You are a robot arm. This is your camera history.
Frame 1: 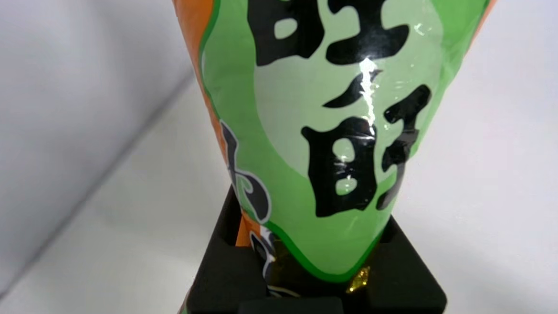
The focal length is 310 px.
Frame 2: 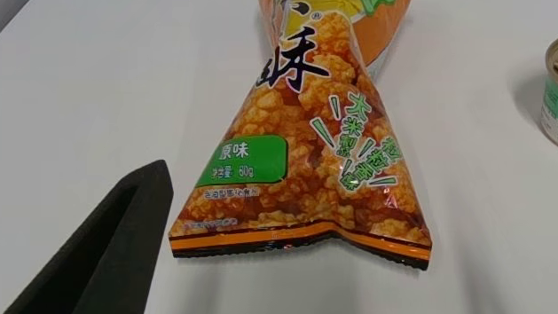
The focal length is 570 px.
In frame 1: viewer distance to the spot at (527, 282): 9.4 inches.
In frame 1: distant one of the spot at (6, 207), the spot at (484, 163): The spot at (484, 163).
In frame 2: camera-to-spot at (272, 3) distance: 10.5 inches.
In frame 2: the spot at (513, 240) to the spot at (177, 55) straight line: 10.1 inches.
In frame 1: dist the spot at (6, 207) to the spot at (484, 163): 15.0 inches.
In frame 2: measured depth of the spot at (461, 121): 11.6 inches.
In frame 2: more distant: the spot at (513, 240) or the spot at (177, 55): The spot at (177, 55).
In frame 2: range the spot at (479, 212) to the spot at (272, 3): 5.2 inches.
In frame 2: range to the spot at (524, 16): 14.6 inches.
